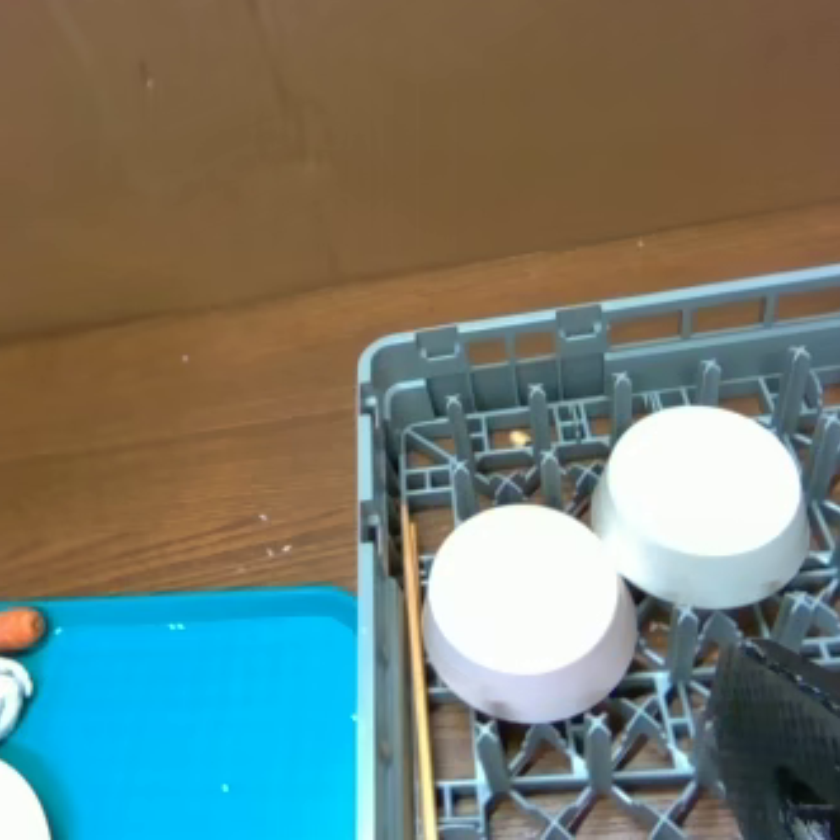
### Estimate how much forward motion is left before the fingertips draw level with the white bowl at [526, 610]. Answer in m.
The white bowl at [526, 610]: 0.265 m.

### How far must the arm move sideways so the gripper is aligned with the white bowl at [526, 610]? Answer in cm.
That's 10.2 cm right.

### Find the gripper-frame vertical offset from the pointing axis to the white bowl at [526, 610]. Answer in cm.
It's 21.2 cm down in the gripper's frame.

